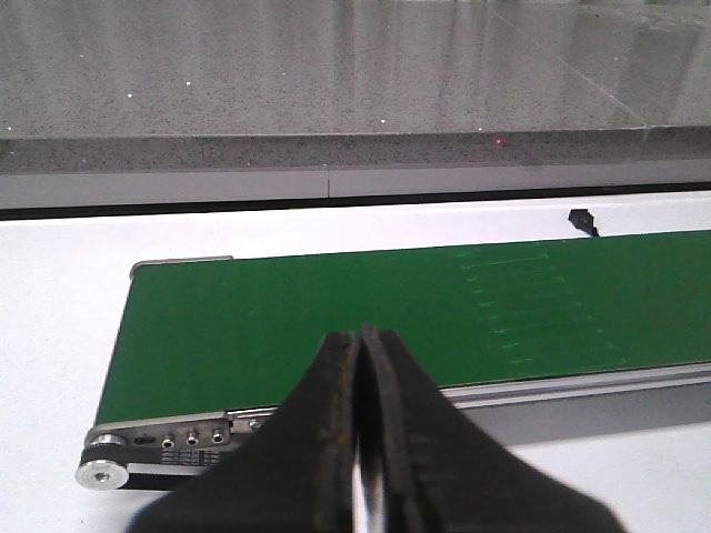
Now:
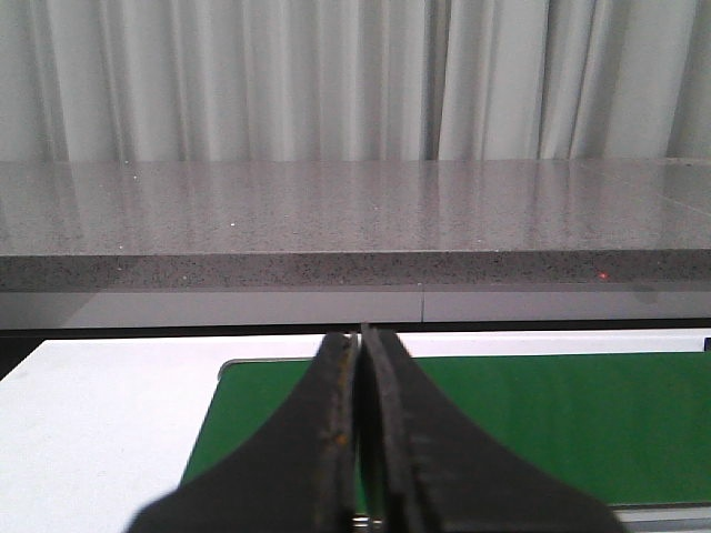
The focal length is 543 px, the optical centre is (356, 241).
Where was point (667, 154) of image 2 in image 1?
[579, 1]
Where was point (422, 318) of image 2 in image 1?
[328, 194]
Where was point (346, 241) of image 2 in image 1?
[251, 120]
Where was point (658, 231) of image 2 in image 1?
[548, 108]
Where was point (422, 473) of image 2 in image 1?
on the gripper
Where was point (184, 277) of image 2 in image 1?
[84, 160]
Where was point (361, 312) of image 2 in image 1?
[268, 191]
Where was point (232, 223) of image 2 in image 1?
[129, 94]
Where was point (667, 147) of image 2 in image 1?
out of view
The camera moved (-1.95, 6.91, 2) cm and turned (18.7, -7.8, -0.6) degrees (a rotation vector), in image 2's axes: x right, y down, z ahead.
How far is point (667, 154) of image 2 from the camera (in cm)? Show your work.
In image 1: (579, 1)
Lens distortion: small
Without the rotation = (579, 1) rotated by (-18.7, 7.8, 0.6) degrees = (649, 186)
Shift in y = 186 - 154 = 32 px
Pixels from centre = 186 - 241 = -55 px
Depth = (focal length · move down - pixels from centre · move ahead) / shift = (543 · 6.91 - (-55) · 2) / 32 = (3752.13 - (-110)) / 32 = 3862.13 / 32 = 120.7 cm
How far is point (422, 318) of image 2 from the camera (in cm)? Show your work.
In image 1: (328, 194)
Lens distortion: small
Without the rotation = (328, 194) rotated by (-18.7, 7.8, 0.6) degrees = (403, 374)
Shift in y = 374 - 318 = 56 px
Pixels from centre = 374 - 241 = 133 px
Depth = (focal length · move down - pixels from centre · move ahead) / shift = (543 · 6.91 - 133 · 2) / 56 = (3752.13 - 266) / 56 = 3486.13 / 56 = 62.3 cm
